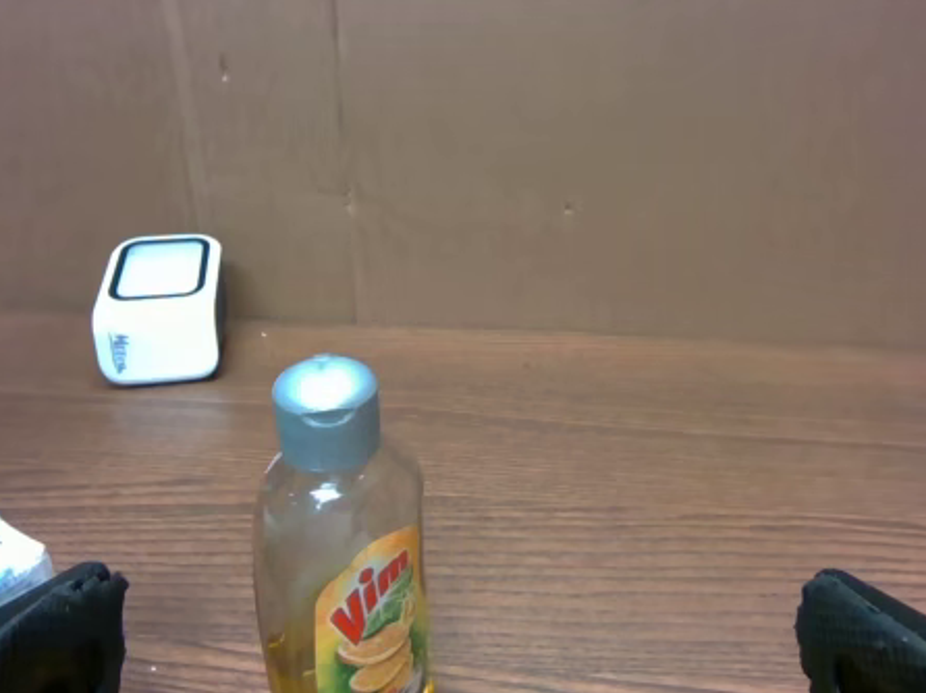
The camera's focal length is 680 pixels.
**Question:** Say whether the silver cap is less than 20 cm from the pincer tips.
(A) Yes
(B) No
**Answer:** (A)

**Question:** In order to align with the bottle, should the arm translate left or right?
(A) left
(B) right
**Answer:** (A)

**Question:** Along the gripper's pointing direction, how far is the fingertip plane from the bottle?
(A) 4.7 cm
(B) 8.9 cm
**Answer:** (B)

